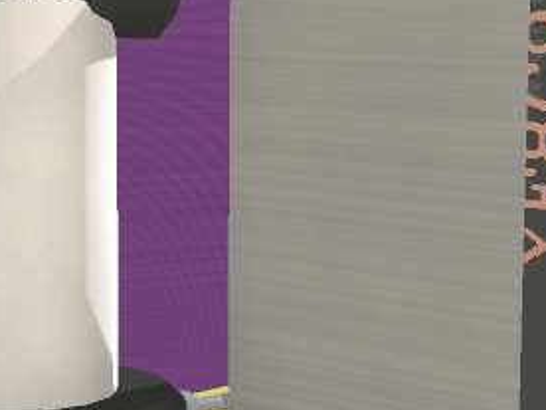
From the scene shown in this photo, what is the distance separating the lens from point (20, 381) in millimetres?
454

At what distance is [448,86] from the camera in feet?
1.351

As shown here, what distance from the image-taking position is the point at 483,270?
16.07 inches

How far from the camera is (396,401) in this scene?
0.430 meters

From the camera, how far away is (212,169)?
90.7cm

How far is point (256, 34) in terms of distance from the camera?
454mm
